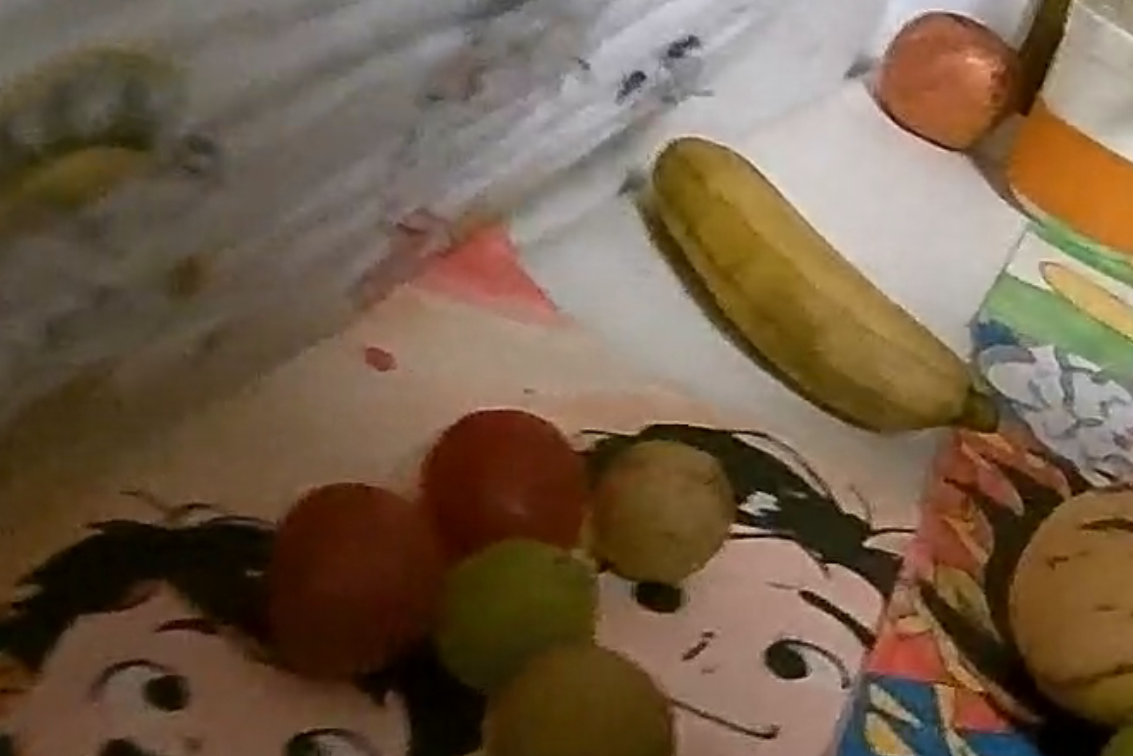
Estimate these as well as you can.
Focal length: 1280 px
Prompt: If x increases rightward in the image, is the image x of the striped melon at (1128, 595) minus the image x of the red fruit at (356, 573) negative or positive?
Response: positive

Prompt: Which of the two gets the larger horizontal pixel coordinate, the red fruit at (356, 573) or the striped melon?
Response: the striped melon

